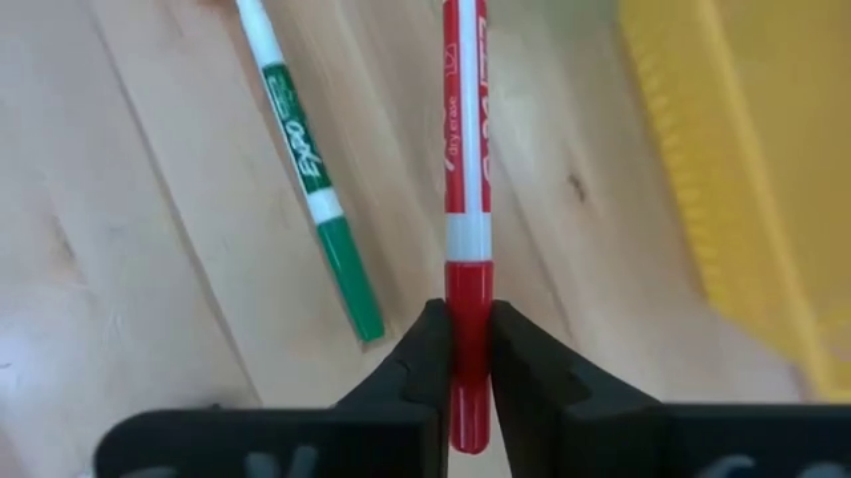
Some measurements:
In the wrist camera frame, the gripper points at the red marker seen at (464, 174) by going up.
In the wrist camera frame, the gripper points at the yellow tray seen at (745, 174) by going up.
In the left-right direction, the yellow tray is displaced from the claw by 0.078 metres right.
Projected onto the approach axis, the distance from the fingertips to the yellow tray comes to 0.022 metres.
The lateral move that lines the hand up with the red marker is 0.002 metres left.
